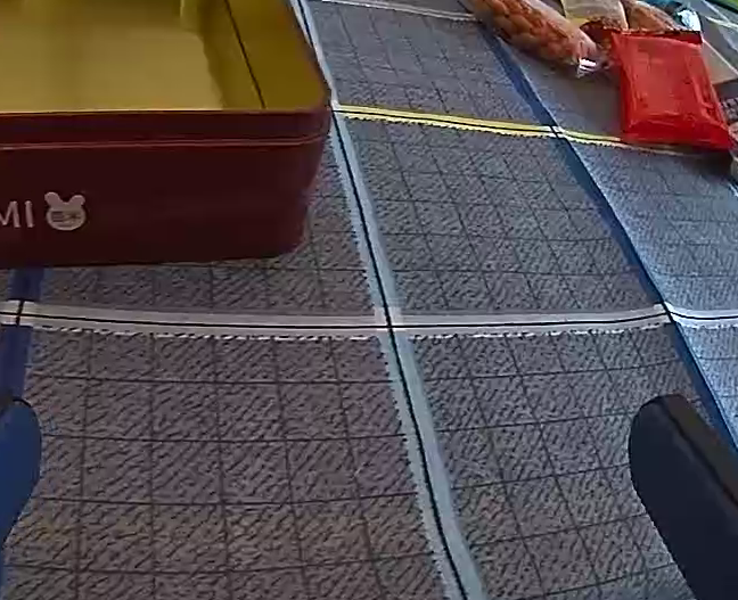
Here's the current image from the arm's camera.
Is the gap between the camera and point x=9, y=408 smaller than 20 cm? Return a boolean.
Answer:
True
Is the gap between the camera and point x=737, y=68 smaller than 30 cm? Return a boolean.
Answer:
False
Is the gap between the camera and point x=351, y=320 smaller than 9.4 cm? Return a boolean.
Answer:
False
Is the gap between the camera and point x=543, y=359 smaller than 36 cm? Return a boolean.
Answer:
True
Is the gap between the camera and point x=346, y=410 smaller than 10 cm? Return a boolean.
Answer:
False
